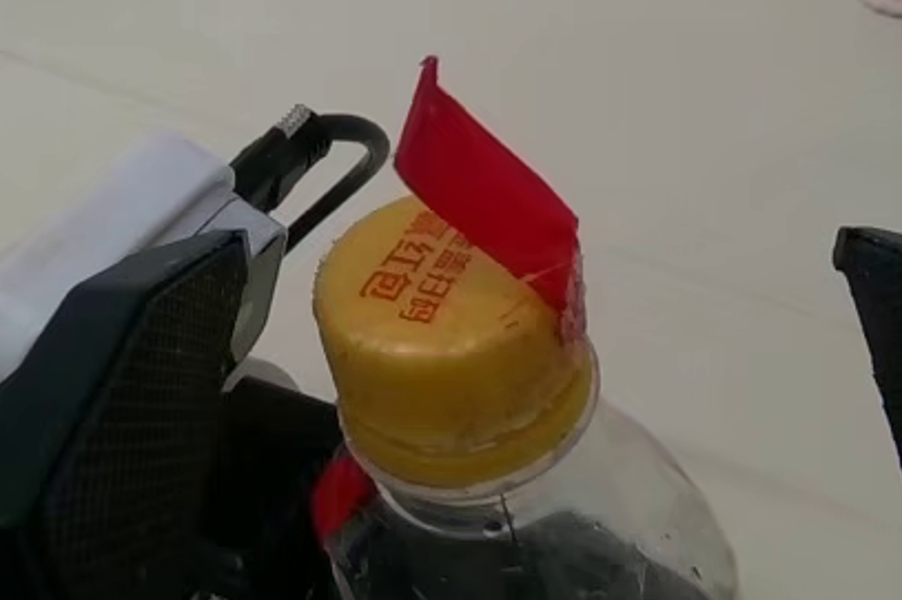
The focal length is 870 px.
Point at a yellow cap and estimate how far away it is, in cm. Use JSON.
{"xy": [462, 390], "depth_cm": 9.0}
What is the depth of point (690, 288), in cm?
36.6
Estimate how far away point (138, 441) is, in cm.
7.0
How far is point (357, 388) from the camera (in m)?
0.094
